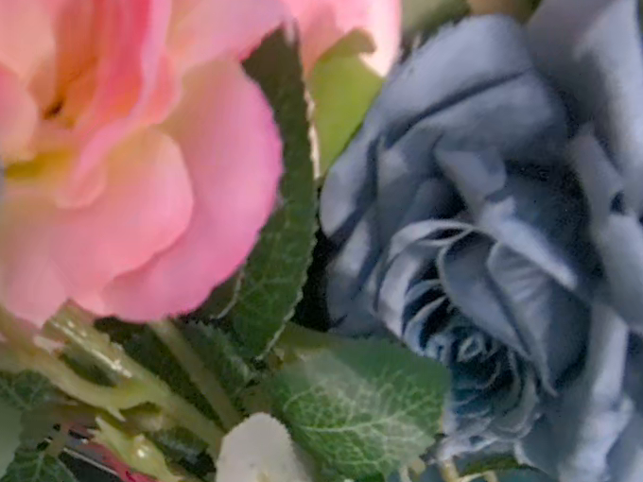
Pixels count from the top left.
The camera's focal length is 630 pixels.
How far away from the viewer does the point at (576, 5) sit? roughly 117 millimeters
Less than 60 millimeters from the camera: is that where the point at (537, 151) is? no
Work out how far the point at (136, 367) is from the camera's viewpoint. roughly 97 millimeters
